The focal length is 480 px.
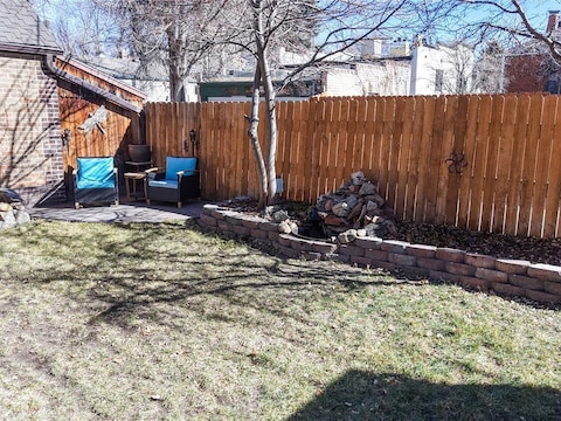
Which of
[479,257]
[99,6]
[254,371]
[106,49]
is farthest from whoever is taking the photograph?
[106,49]

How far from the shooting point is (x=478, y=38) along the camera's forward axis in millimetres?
5302

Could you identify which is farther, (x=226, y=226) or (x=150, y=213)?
(x=150, y=213)

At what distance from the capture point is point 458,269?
454cm

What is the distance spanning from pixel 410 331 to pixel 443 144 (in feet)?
9.27

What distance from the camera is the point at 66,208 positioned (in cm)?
824

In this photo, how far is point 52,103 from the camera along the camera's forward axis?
27.8 ft

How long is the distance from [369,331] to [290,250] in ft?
6.77

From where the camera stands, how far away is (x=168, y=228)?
672 cm

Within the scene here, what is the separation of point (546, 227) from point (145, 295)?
4127 millimetres

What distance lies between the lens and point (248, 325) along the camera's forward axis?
378 cm

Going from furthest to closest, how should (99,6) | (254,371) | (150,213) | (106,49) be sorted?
(106,49) > (99,6) > (150,213) > (254,371)

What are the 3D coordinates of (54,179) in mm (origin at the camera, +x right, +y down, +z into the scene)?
(-3985, -547, 8707)

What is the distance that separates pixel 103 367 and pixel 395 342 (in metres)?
2.01

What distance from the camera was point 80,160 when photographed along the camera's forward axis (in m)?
8.25

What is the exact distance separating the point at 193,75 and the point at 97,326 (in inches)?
574

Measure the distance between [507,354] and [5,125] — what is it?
7.99 m

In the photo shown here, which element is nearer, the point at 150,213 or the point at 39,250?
the point at 39,250

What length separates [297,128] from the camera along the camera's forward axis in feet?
23.9

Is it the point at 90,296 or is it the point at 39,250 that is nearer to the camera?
the point at 90,296

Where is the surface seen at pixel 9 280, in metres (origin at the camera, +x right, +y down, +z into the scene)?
(-2.68, 0.69, 4.91)

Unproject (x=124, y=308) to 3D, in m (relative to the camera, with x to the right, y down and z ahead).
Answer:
(-1.33, 0.83, 4.18)

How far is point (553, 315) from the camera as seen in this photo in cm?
380
